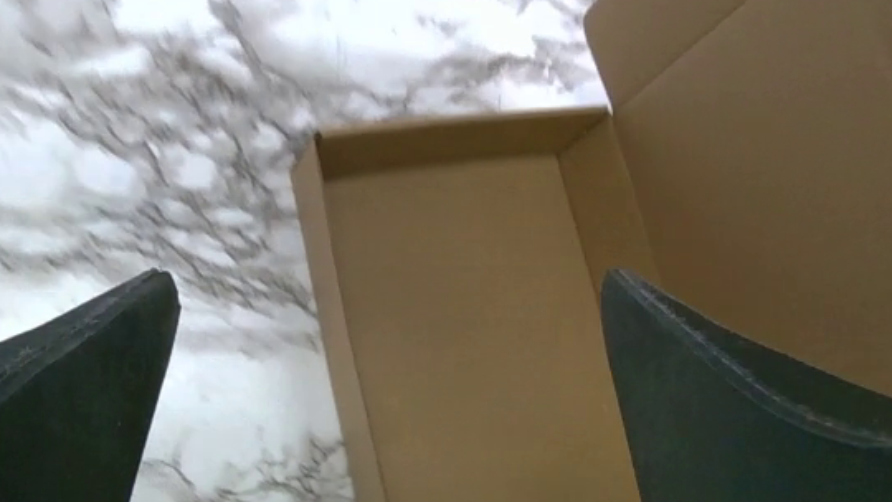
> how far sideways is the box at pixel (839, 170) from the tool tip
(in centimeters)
My estimate is 16.3 cm right.
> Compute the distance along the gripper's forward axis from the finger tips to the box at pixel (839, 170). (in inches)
Estimated 3.7 in.
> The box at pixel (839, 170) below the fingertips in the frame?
No.
